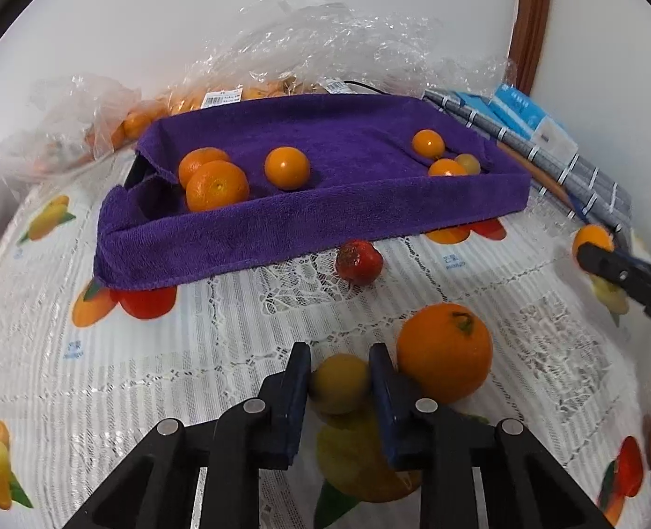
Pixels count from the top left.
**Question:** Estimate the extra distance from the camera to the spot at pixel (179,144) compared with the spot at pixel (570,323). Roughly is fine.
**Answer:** around 11 cm

